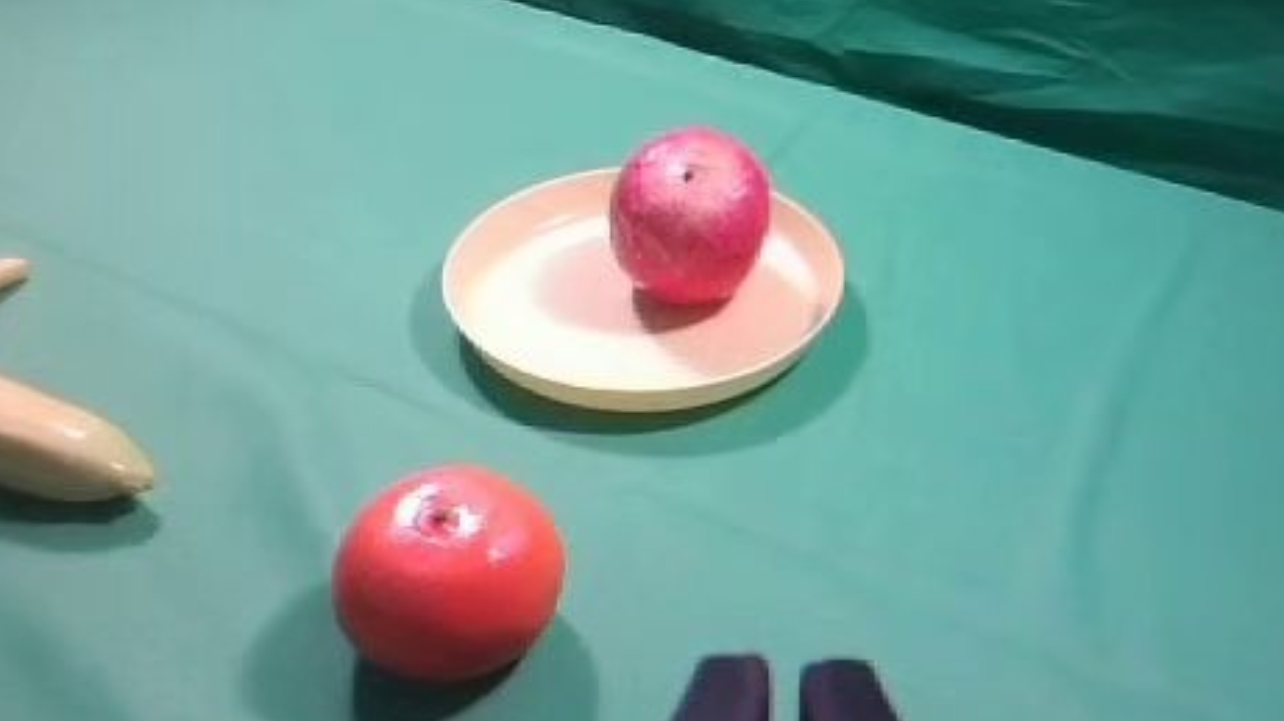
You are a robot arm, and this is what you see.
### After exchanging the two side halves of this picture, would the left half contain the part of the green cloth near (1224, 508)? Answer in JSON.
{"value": "yes"}

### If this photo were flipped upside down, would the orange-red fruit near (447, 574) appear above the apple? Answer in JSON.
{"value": "yes"}

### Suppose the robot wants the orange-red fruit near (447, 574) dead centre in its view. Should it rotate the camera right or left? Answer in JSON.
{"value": "left"}

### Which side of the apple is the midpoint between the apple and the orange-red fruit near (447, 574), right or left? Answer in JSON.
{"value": "left"}

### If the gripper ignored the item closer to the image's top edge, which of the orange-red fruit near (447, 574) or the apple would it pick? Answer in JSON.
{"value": "the orange-red fruit"}

